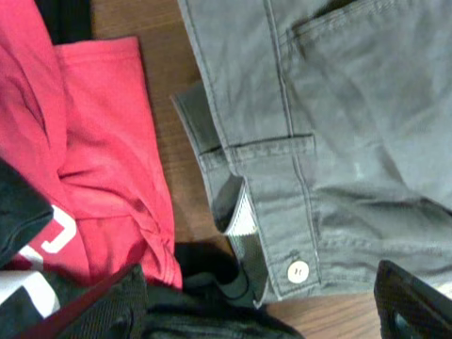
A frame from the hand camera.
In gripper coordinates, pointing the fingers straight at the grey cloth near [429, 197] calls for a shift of 12.0cm to the right and 4.1cm down.
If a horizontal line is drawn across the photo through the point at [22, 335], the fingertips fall above it.
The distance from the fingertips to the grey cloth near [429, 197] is 17.2cm.
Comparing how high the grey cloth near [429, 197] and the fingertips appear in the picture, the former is higher.
